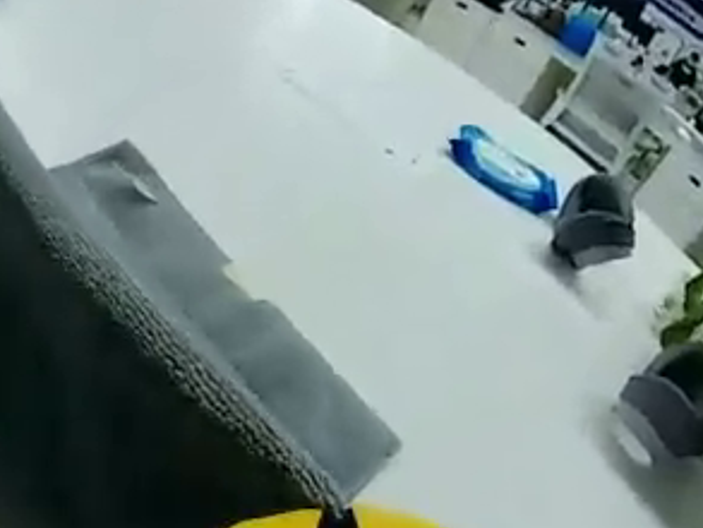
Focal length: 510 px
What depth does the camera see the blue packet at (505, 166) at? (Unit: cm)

I'd say 70.5 centimetres.

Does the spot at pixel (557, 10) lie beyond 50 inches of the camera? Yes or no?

yes

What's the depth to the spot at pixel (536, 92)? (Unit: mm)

That's 2640 millimetres.

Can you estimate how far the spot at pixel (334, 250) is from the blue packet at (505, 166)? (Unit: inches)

It's about 14.8 inches.

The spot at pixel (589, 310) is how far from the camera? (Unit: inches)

It's 22.5 inches away.

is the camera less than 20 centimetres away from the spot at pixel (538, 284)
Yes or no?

no

